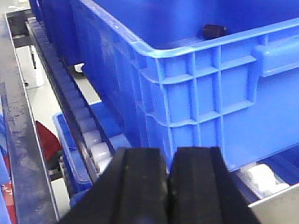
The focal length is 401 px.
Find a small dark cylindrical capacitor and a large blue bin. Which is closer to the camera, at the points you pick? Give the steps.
Small dark cylindrical capacitor: pixel (215, 30), depth ≈ 77.2 cm
Large blue bin: pixel (195, 93), depth ≈ 36.3 cm
Depths: 36.3 < 77.2
Closer to the camera: large blue bin
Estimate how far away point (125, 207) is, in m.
0.090
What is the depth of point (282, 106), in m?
0.428
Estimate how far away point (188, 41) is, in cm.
81.6
